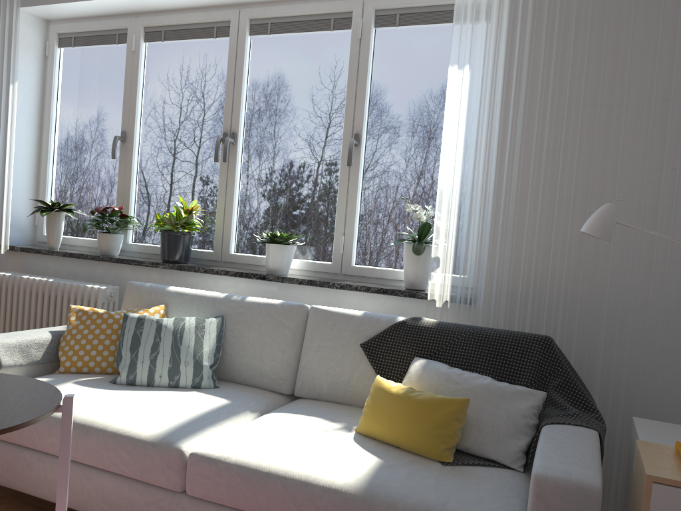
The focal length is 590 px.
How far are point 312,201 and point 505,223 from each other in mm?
1136

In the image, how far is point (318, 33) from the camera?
324cm

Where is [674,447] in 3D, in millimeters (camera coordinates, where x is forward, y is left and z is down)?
(1655, -936, 510)

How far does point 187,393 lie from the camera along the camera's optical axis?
7.92ft

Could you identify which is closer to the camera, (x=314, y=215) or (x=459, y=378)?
(x=459, y=378)

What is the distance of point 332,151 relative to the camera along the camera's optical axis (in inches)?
126

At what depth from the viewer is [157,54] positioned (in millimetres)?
3654

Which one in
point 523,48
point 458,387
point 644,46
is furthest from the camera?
point 523,48

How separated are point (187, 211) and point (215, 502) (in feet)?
6.14

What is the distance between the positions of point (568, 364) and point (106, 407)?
175 cm

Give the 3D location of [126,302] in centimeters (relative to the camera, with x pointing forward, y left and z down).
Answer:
(299, 109, 19)

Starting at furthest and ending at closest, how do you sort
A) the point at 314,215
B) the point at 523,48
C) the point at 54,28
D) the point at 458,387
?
1. the point at 54,28
2. the point at 314,215
3. the point at 523,48
4. the point at 458,387

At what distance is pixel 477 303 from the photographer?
102 inches

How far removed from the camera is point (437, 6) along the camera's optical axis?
9.72 feet

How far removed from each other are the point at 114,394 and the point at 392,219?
5.17ft

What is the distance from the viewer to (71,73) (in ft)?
12.9

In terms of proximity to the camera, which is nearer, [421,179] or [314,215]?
[421,179]

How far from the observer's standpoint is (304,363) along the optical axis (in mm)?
2562

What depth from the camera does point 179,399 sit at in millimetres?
2325

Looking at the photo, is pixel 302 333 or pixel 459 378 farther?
pixel 302 333

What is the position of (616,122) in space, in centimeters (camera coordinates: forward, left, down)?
(236, -111, -57)

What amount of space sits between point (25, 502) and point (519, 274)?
2220 mm

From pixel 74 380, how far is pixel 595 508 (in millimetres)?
2034
